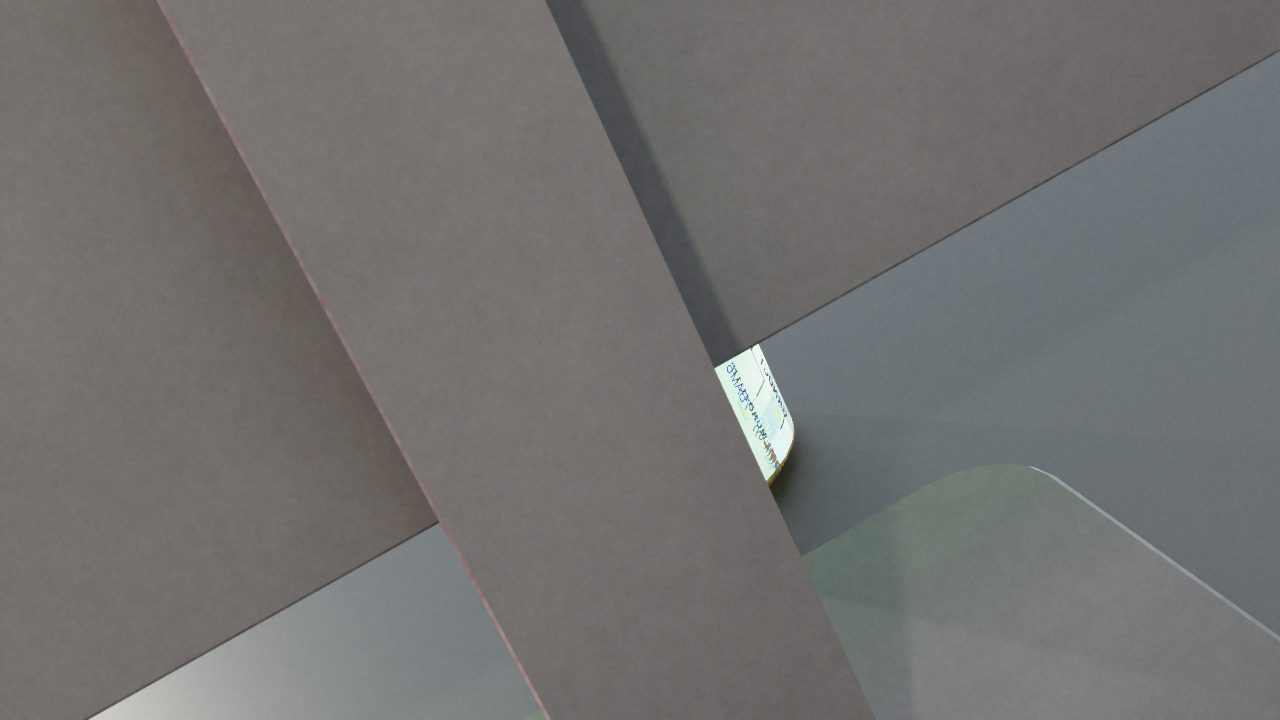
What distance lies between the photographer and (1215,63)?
0.428m

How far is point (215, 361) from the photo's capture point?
382 mm

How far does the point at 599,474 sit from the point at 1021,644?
13.1 cm

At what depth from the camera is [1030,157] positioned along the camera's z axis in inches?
16.59

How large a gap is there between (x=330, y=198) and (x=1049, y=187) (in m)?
0.376

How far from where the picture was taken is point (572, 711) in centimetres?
39.6

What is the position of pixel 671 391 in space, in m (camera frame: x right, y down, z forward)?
(0.006, 0.006, 0.382)

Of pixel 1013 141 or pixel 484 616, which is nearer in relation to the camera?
pixel 1013 141

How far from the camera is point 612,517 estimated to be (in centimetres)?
38.6

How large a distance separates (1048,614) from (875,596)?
0.048 metres

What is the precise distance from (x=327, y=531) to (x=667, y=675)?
68 mm

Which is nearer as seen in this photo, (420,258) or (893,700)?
(420,258)

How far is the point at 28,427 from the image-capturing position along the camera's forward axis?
0.375 metres

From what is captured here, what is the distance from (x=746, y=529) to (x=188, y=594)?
0.337 ft

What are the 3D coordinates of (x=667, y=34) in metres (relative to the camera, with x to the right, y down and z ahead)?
(0.005, -0.059, 0.390)

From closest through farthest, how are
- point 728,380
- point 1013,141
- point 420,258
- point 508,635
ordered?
point 420,258 < point 508,635 < point 1013,141 < point 728,380

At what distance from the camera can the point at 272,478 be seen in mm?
392

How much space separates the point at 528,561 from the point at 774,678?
0.057 meters

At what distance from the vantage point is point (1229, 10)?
42.6 centimetres

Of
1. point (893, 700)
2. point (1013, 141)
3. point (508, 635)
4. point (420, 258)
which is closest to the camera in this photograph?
point (420, 258)

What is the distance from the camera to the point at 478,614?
597mm

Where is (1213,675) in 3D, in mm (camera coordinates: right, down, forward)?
(115, 63, 434)
